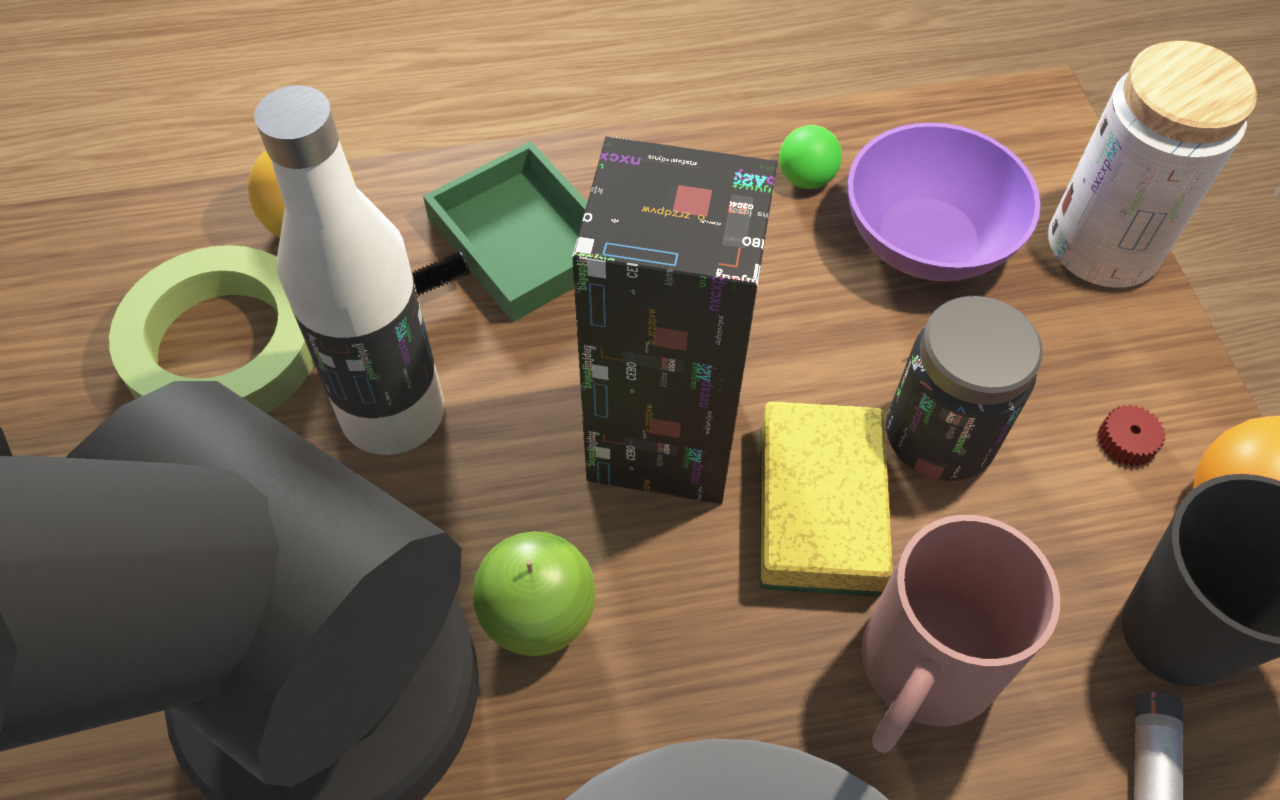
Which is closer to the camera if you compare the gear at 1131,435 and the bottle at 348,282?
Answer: The bottle
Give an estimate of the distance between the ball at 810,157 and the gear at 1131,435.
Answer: 25.2 cm
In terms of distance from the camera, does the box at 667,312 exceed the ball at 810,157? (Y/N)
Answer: N
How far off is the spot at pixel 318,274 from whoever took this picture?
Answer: 51.5 cm
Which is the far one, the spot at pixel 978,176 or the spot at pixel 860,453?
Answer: The spot at pixel 978,176
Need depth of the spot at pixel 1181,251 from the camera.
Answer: 170.7 cm
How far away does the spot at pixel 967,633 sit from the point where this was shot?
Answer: 58.9 cm
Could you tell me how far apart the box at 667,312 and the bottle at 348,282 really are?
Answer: 14.7 cm
